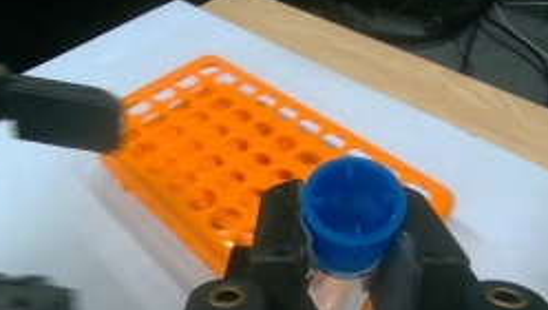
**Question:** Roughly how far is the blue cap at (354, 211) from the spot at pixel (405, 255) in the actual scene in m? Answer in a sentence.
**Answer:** distance from the blue cap at (354, 211) to the spot at pixel (405, 255) is roughly 0.020 metres

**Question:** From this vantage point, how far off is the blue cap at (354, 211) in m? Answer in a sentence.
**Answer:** The blue cap at (354, 211) appears at a camera distance of 0.095 metres.

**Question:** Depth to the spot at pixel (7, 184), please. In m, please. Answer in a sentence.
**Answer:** The estimated depth of the spot at pixel (7, 184) from the camera is 0.391 metres.

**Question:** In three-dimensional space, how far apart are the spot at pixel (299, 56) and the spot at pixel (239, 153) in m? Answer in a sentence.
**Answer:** In the real scene, the spot at pixel (299, 56) and the spot at pixel (239, 153) are separated by 0.203 metres, point to point.

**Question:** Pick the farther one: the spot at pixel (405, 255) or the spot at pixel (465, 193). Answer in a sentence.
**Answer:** Measured from the camera, the farther of the spot at pixel (405, 255) and the spot at pixel (465, 193) is the spot at pixel (465, 193).

